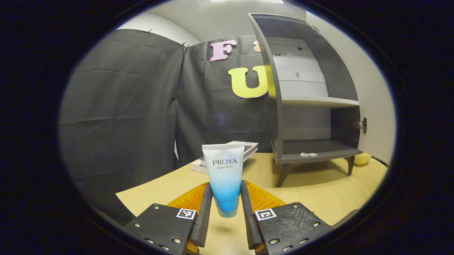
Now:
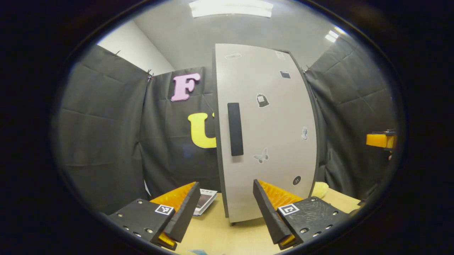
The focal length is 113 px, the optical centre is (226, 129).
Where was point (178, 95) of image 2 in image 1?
[217, 56]
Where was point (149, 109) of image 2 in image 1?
[188, 69]
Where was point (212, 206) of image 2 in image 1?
[250, 163]
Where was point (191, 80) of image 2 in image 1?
[228, 45]
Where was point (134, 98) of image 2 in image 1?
[172, 61]
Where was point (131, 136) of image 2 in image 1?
[167, 91]
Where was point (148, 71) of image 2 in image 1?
[183, 44]
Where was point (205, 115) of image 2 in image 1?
[245, 69]
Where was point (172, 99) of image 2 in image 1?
[211, 59]
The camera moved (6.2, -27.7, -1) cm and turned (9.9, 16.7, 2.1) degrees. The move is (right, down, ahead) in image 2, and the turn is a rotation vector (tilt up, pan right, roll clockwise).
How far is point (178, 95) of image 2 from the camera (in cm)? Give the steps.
Match in image 1: (217, 56)
Lens distortion: too large to triangulate
Depth by eye ≈ 95.3 cm
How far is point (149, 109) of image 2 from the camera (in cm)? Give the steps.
Match in image 1: (188, 69)
Lens distortion: too large to triangulate
Depth by eye ≈ 87.5 cm
